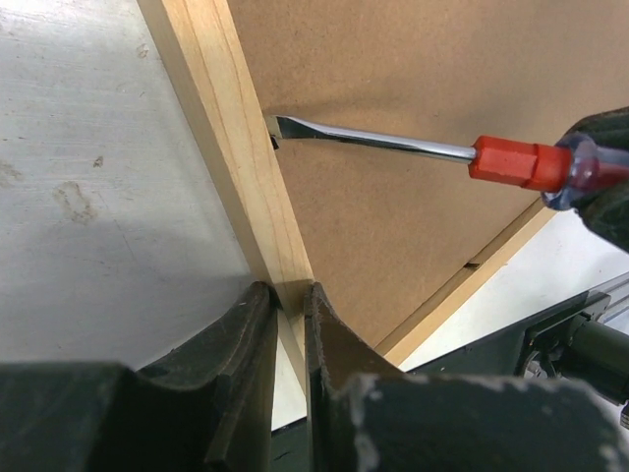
Quick one: depth of the screwdriver seen at <568, 169>?
[1] 5 cm [2] 22 cm [3] 11 cm
[3] 11 cm
Going 4 cm along the direction the fingers point: short of the brown backing board seen at <429, 69> still?
[1] No [2] Yes
[2] Yes
Looking at the image, how far left or right of the fingertips is the brown backing board seen at <429, 69>?
[1] left by 5 cm [2] right by 5 cm
[2] right by 5 cm
